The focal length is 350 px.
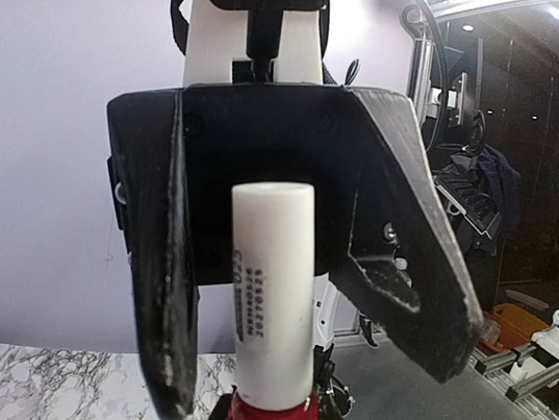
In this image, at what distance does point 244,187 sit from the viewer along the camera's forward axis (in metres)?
0.06

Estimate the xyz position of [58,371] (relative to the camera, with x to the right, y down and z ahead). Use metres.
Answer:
(-0.391, 0.282, 0.492)

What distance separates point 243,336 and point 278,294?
0.037ft

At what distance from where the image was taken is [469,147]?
55.9 cm

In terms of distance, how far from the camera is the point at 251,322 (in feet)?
0.20

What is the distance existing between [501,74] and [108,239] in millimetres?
3549

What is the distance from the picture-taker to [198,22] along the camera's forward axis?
10.8 cm

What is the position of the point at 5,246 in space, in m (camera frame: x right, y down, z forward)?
(-0.516, 0.063, 0.522)

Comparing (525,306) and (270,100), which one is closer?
(270,100)

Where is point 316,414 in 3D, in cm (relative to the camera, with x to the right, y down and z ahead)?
(0.8, 4.4, 6.7)

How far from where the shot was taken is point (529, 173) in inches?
121.93

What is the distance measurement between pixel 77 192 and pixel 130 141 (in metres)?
0.57

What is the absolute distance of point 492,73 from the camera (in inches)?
108.30

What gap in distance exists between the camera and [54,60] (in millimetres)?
478

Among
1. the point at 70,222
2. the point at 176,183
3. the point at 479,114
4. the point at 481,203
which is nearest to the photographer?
the point at 176,183

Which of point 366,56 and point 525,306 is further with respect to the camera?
point 525,306

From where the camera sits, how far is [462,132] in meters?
0.61

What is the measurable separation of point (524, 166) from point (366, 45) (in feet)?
11.20

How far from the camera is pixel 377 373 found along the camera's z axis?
0.65m

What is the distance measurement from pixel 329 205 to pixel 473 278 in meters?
1.60

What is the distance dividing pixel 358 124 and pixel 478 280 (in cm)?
166.3

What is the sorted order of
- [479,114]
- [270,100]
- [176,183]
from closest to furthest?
[176,183], [270,100], [479,114]

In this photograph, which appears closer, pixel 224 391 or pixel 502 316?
pixel 224 391
